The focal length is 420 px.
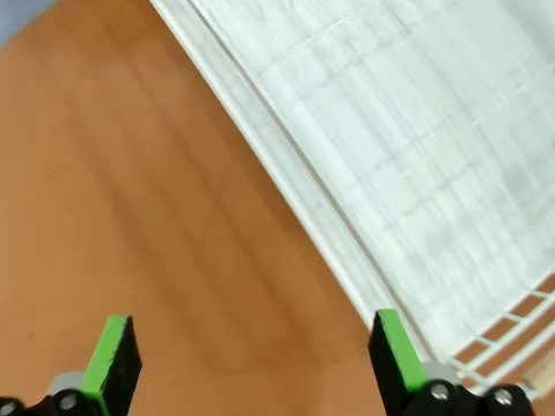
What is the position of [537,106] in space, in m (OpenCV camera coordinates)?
(0.216, -0.083, 0.296)

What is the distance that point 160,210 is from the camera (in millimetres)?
295

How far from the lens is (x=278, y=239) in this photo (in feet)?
0.959

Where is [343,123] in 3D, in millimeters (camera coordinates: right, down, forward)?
(48, -60, 294)

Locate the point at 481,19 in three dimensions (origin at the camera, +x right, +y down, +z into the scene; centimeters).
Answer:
(17.5, -15.8, 30.2)

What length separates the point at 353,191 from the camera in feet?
0.950

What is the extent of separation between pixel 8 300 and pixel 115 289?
0.332 ft

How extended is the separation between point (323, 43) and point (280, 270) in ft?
0.560

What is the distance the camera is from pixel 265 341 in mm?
286

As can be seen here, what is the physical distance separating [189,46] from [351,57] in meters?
0.121

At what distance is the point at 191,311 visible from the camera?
288 mm

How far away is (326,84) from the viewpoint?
0.974ft

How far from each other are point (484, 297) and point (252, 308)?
0.173 meters

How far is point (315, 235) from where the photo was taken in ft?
0.911

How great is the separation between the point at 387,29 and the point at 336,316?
0.722 feet

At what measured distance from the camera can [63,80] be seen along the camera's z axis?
30.6cm

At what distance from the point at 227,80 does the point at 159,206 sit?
0.104 meters

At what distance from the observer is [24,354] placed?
0.284m
